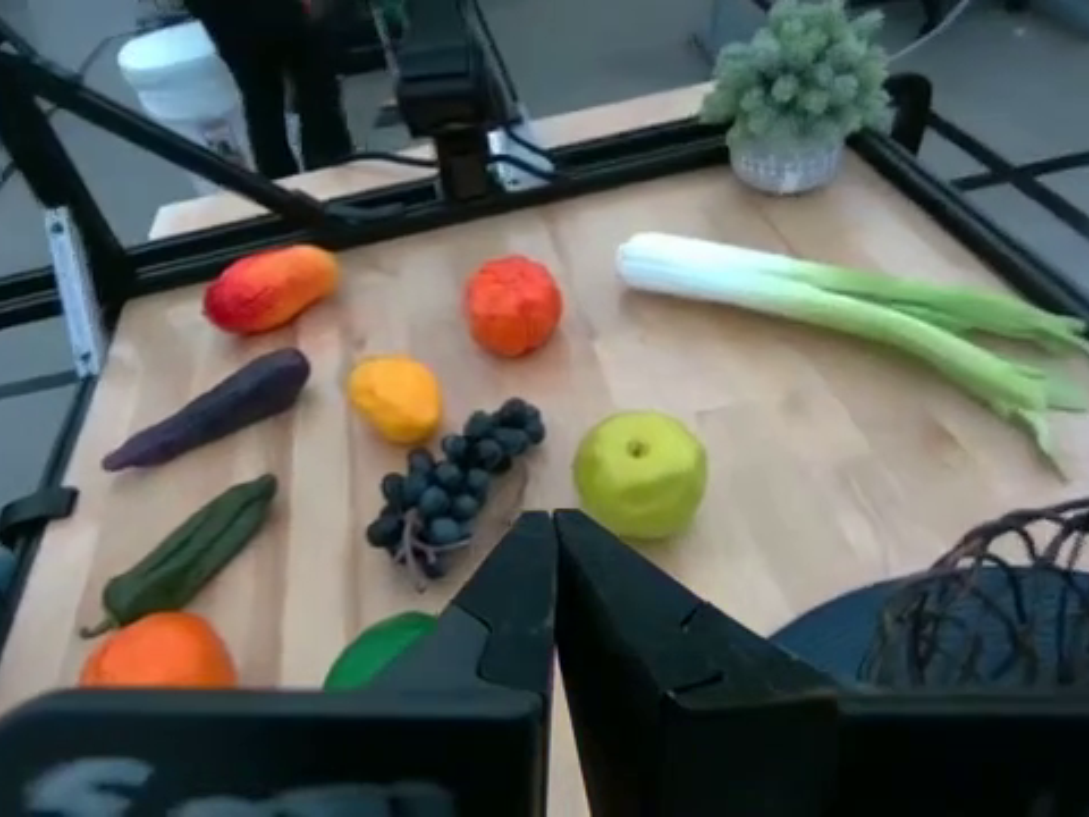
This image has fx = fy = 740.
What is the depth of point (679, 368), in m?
0.521
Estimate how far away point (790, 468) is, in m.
0.446
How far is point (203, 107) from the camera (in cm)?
212.5
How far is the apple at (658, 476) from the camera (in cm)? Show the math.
Actual size ≈ 7.1 cm
Edges: (575, 476), (706, 476)
Apparent size = 706 - 575 = 131 px
Distance = focal length * actual size / apparent size = 740 * 7.1 / 131 = 40.1 cm
